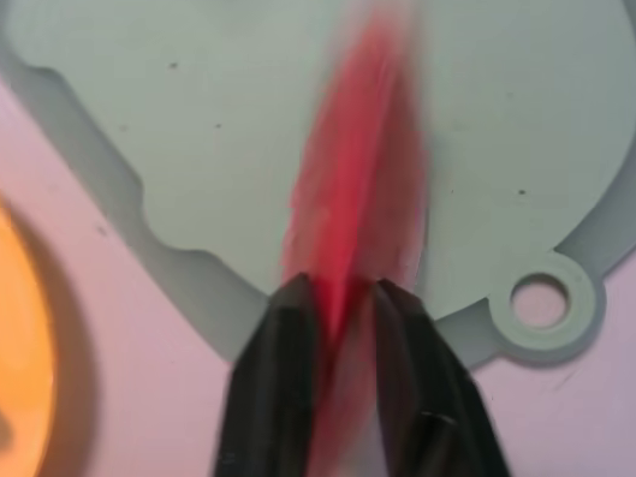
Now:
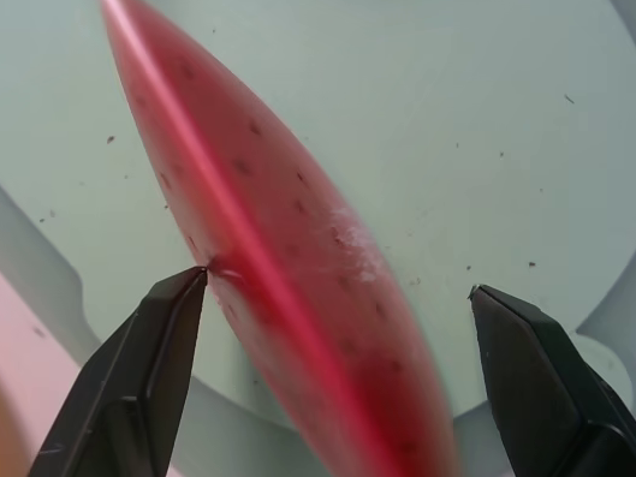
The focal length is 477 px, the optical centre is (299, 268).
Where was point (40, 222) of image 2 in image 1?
[111, 137]
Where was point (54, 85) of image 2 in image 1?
[131, 20]
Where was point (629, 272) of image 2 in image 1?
[603, 202]
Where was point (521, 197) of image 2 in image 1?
[519, 134]
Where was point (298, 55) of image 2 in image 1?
[343, 5]
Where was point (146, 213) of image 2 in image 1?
[203, 132]
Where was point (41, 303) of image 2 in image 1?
[107, 205]
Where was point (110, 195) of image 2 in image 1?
[173, 116]
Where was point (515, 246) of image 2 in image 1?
[510, 175]
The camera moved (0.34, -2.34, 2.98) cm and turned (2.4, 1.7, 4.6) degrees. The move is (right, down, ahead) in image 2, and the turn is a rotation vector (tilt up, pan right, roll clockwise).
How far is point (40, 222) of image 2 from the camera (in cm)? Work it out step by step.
Match in image 1: (111, 137)
Lens distortion: small
Corrected for the turn = (111, 137) rotated by (-2.4, -1.7, -4.6) degrees = (87, 173)
Disparity in y = 173 - 222 = -49 px
Pixels from centre = 173 - 268 = -95 px
Depth = (focal length * move down - pixels from centre * move ahead) / disparity = (477 * (-2.34) - (-95) * 2.98) / (-49) = (-1116.18 - (-283.1)) / (-49) = -833.08 / (-49) = 17.0 cm
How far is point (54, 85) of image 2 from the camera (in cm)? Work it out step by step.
Match in image 1: (131, 20)
Lens distortion: small
Corrected for the turn = (131, 20) rotated by (-2.4, -1.7, -4.6) degrees = (100, 57)
Disparity in x = 100 - 54 = 46 px
Pixels from centre = 100 - 299 = -199 px
Depth = (focal length * move right - pixels from centre * move ahead) / disparity = (477 * 0.34 - (-199) * 2.98) / 46 = (162.18 - (-593.02)) / 46 = 755.2 / 46 = 16.4 cm
